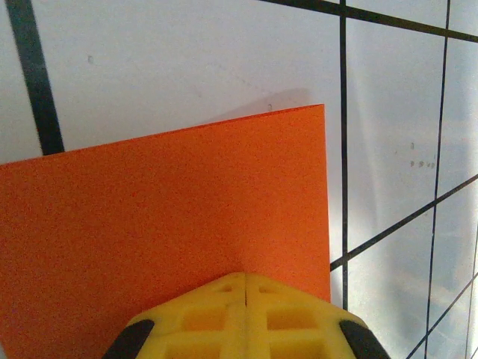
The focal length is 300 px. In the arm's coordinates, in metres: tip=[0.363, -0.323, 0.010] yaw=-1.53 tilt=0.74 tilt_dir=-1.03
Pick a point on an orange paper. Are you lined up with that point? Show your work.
Orange paper: at (113, 228)
Spot straight below the gripper: (239, 287)
Gap right in the image ≈ -0.039 m
Gap up in the image ≈ 0.028 m
Image right, in the arm's axes = (cos(yaw), sin(yaw)) = (cos(-1.53), sin(-1.53)) = (0.041, -0.999)
Image up, in the arm's axes = (-sin(yaw), cos(yaw)) = (0.999, 0.041)
Move = gap right × image right + gap up × image up = -0.039 × (0.041, -0.999) + 0.028 × (0.999, 0.041) = (0.026, 0.040) m
New position = tip + move = (0.363, -0.323) + (0.026, 0.040) = (0.389, -0.283) m
Distance to move = √(0.026² + 0.040²) = 0.048 m
Lined up (within 0.02 m)? 0.048 ≥ 0.02, so no
